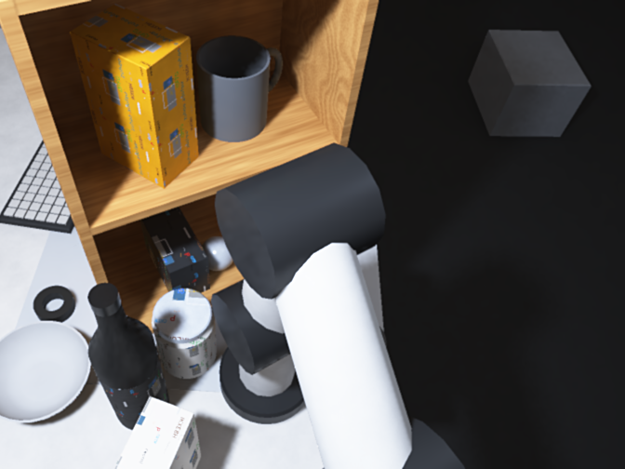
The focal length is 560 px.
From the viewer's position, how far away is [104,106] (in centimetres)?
60.7

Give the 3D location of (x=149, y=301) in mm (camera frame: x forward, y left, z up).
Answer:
(873, 259, -105)

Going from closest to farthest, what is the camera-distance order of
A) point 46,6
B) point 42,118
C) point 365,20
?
point 46,6
point 42,118
point 365,20

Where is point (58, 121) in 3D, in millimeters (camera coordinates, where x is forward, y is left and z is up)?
(691, 323, 144)

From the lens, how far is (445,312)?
170.1 centimetres

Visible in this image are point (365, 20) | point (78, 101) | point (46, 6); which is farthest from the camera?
point (78, 101)

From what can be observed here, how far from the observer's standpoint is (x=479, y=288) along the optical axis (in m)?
1.77

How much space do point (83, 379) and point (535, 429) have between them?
3.962ft

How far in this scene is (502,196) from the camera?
2015 millimetres

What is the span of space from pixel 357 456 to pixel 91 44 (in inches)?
17.84

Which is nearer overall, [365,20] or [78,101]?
[365,20]

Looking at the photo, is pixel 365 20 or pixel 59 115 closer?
pixel 365 20

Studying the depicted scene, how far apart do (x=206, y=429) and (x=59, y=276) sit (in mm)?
356

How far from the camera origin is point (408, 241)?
72.79 inches

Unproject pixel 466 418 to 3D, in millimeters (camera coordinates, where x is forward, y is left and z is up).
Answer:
(1509, -402, -483)

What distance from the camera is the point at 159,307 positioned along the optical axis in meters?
0.74

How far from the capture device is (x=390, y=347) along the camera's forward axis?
5.278 ft

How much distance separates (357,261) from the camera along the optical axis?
488 mm

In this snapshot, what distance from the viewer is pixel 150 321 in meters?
0.85

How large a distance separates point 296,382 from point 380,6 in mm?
2325

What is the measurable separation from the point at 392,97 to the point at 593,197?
82.5 cm

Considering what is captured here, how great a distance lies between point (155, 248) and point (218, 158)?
0.22m
